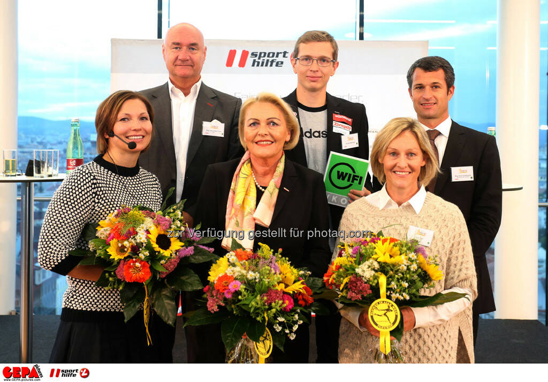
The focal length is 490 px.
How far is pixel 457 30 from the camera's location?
5684 millimetres

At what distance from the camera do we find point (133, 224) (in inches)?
79.6

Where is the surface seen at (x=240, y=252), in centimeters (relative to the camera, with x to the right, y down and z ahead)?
(-13, 24, 194)

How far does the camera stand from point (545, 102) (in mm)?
5434

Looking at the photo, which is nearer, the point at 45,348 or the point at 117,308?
the point at 117,308

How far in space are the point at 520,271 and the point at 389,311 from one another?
3.97 meters

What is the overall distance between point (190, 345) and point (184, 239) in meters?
0.79

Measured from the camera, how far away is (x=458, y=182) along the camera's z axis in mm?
2975

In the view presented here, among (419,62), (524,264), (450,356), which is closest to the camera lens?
(450,356)

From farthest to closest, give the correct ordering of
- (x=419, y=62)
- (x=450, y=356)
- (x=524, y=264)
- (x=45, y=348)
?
(x=524, y=264) → (x=45, y=348) → (x=419, y=62) → (x=450, y=356)

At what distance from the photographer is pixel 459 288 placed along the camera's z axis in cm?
222

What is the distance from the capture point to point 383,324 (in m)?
1.90

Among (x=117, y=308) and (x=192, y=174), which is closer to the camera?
(x=117, y=308)

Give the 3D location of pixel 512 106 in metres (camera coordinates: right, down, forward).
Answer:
(2.48, -0.88, 5.11)

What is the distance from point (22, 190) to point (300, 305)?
8.70 ft

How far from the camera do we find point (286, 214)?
254 centimetres

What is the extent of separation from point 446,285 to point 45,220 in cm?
185

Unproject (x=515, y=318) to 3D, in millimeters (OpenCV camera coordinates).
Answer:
(2581, 1366, 5277)

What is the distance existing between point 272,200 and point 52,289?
13.5 feet

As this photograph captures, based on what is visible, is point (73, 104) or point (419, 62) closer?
point (419, 62)

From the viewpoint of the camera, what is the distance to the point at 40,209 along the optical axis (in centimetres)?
547

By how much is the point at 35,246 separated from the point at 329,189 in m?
4.03

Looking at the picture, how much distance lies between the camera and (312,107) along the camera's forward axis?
3340 millimetres
